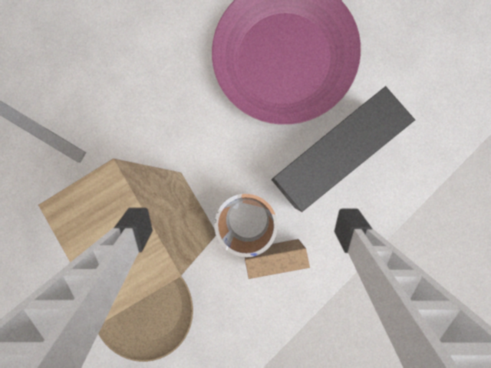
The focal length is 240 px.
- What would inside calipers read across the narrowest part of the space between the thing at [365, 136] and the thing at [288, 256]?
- ~4.2 cm
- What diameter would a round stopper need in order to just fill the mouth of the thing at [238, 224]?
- ~6.5 cm
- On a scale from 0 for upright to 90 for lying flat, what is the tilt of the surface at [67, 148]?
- ~89 deg
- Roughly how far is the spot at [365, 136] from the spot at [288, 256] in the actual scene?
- ~16.5 cm
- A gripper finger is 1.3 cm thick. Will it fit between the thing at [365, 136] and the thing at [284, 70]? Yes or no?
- yes
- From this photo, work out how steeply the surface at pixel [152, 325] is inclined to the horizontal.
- ~0 deg
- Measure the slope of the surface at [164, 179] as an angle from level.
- ~90 deg
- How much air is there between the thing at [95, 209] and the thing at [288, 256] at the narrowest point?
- ~4.6 cm
